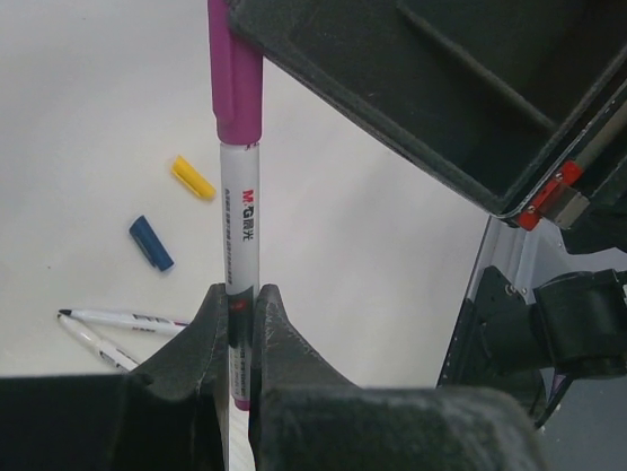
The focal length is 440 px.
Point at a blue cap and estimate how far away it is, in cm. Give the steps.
Pixel: (151, 243)
Edges: (134, 221), (166, 269)
Span in pixels = sqrt((166 - 134)^2 + (269 - 221)^2) = 58 px
Real span ≈ 4.0 cm
Depth = focal length * real span / span in pixels = 440 * 4.0 / 58 = 30.3 cm
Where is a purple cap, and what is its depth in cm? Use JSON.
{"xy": [236, 59], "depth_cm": 9.1}
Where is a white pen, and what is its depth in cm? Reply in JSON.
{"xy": [240, 228], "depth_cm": 11.4}
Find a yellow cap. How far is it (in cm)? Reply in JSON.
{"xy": [193, 177], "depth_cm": 34.8}
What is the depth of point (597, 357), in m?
0.36
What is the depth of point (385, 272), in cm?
44.0
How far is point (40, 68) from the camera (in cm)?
32.1
